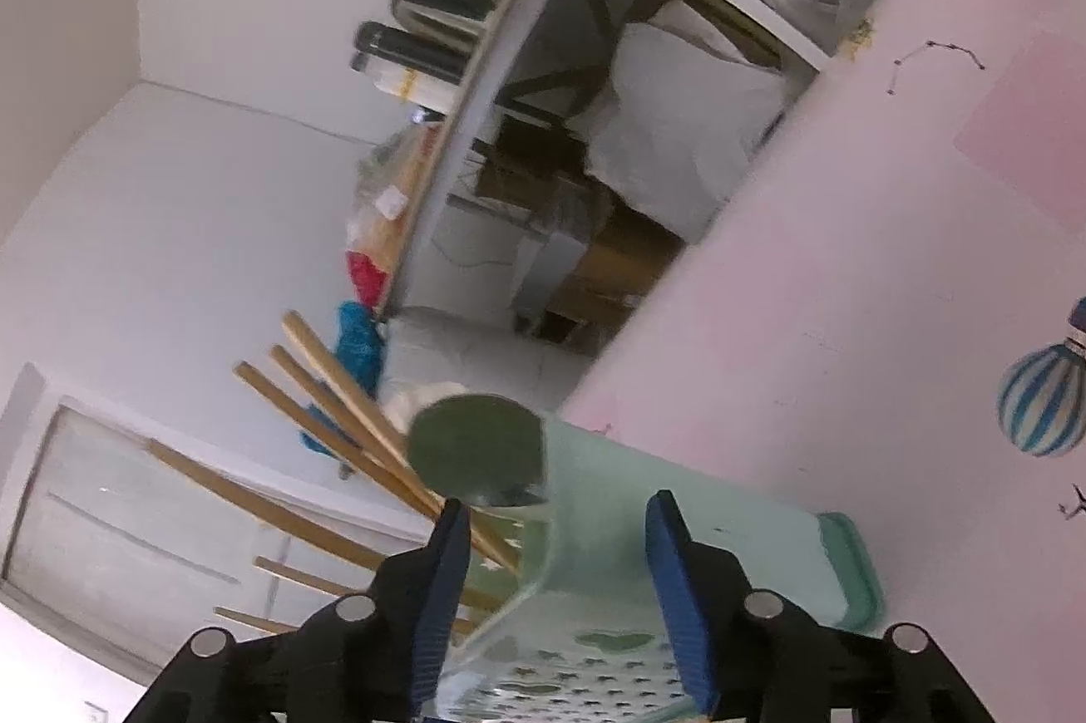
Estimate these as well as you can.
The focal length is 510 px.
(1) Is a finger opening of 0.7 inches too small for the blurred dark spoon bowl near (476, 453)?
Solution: Yes
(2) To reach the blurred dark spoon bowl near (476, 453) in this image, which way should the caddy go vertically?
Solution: up
